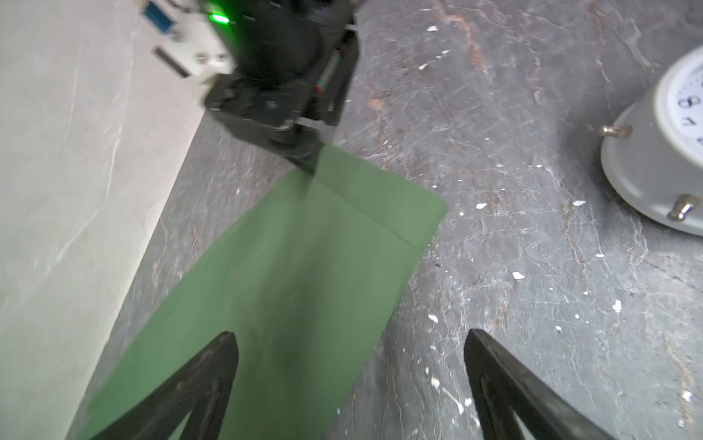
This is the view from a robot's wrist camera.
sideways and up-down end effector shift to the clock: Right by 15.2 cm, up by 5.7 cm.
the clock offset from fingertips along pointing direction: 7.0 cm.
